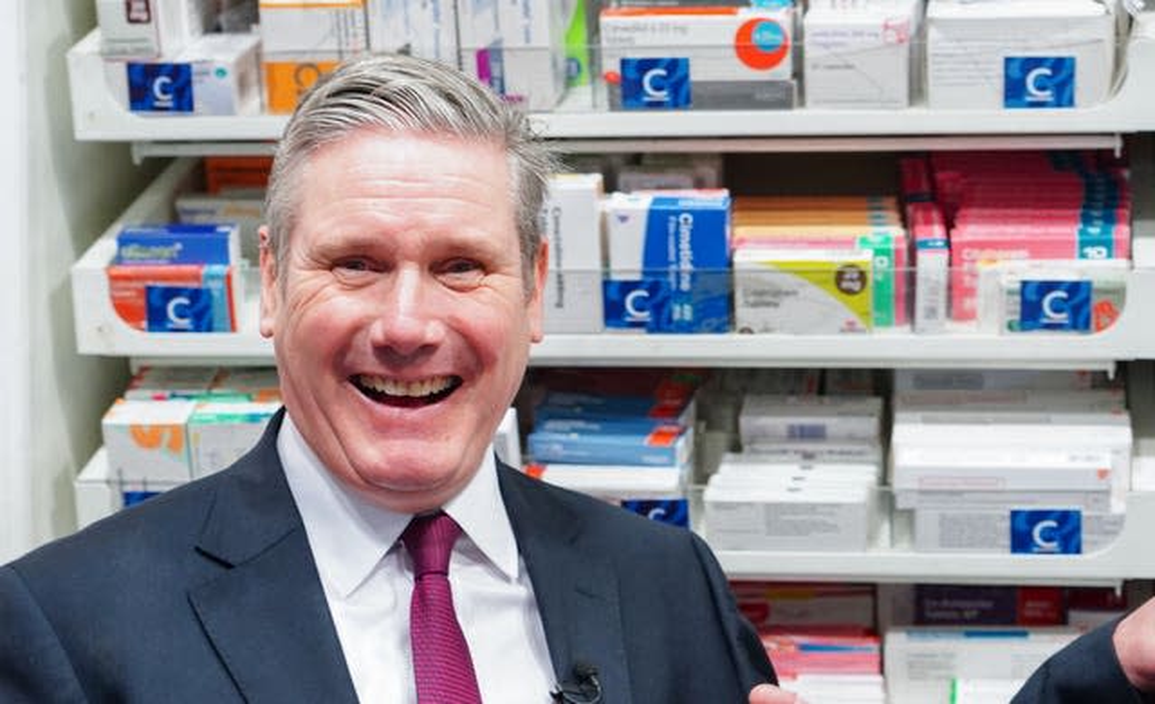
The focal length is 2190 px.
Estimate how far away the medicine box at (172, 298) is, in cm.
335.0
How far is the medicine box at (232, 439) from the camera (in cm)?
335.5
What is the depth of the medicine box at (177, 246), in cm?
335.2
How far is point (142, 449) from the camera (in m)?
3.373
